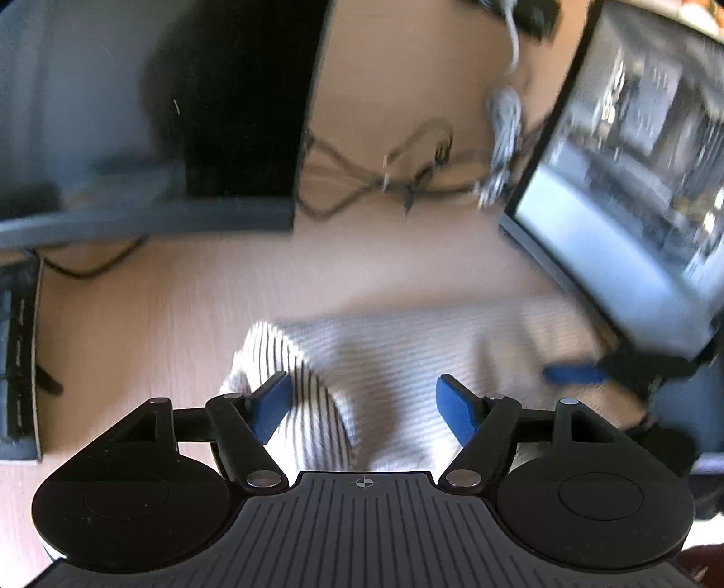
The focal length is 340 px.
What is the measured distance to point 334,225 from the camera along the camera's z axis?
35.5 cm

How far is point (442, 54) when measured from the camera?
0.327m

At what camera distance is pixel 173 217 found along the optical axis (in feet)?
0.468

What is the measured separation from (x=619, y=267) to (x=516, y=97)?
265 millimetres

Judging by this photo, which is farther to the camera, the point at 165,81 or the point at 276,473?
the point at 165,81

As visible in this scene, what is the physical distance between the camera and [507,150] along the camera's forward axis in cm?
44.2

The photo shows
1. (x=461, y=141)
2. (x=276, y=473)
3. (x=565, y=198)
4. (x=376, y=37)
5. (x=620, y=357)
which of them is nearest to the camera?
(x=276, y=473)

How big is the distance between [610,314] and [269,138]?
396mm

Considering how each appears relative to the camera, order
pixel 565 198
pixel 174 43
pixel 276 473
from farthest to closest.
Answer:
1. pixel 565 198
2. pixel 174 43
3. pixel 276 473

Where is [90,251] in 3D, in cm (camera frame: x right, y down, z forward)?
(-25.1, -4.3, 23.0)

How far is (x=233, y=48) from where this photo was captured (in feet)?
0.359

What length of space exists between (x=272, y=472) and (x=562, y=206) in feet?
1.484

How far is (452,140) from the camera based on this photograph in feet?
1.384

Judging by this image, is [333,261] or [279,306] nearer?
[279,306]

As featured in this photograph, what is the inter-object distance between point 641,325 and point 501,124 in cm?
33.3

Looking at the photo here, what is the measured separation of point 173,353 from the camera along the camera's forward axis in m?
0.197

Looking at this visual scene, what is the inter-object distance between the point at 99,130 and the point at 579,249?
47.4cm

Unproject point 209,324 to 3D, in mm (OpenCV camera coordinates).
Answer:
(-112, 19, 224)

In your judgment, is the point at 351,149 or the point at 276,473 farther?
the point at 351,149

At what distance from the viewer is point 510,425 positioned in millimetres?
80

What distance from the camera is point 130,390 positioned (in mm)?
168

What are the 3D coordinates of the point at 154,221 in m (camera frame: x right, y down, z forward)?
(-0.103, -0.038, 0.140)

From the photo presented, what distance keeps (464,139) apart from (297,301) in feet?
1.127
